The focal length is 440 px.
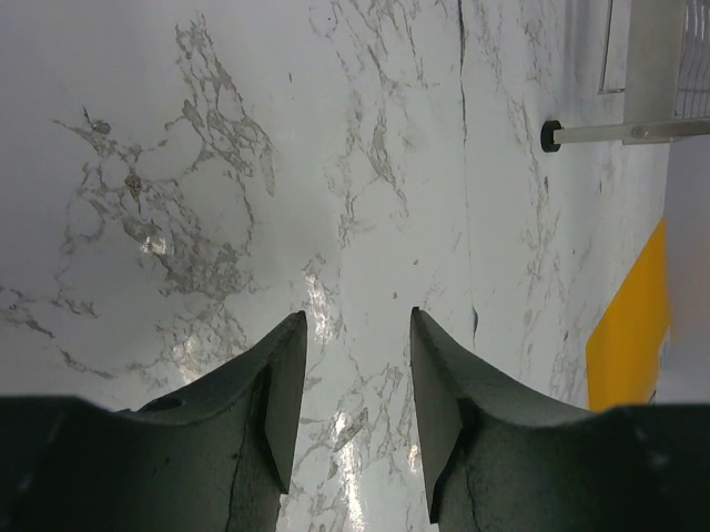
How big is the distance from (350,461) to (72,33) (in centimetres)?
20.9

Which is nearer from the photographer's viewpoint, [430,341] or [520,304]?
[430,341]

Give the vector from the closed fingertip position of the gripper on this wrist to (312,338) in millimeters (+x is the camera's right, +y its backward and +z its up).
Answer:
(-20, -44, -13)

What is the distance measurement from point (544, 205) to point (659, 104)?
0.10 meters

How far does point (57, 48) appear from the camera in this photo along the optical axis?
4.53 inches

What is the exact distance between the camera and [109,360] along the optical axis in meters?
0.14

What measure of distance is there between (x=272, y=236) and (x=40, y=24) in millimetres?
92

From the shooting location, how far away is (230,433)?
2.52 inches

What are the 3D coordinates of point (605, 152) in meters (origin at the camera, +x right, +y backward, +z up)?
(0.239, -0.421, 0.113)

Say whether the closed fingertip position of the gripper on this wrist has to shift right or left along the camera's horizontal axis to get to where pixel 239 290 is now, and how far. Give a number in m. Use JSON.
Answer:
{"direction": "left", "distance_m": 0.045}

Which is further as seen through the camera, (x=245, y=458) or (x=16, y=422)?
(x=245, y=458)

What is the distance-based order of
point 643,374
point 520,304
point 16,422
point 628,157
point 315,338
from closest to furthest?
point 16,422 → point 315,338 → point 520,304 → point 628,157 → point 643,374

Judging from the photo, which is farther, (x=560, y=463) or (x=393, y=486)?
(x=393, y=486)

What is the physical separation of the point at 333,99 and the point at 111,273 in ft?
0.36

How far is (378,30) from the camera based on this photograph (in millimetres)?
194

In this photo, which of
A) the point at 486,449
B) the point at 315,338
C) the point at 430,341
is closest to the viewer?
the point at 486,449

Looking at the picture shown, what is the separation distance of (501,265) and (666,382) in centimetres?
68.9

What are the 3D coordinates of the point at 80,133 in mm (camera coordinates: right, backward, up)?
(-79, -121, 38)

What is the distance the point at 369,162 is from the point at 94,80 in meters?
0.11

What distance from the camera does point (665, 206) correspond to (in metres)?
0.64

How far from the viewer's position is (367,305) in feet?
0.70

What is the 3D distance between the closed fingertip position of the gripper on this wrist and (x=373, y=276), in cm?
6.8

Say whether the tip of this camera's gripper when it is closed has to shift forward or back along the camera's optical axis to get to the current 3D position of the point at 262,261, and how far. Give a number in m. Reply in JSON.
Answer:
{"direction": "forward", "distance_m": 0.020}

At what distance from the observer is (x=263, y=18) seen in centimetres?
15.5

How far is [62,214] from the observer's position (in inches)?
4.78

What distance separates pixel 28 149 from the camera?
0.374 feet

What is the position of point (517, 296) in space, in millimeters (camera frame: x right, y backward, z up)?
(119, -332, -22)
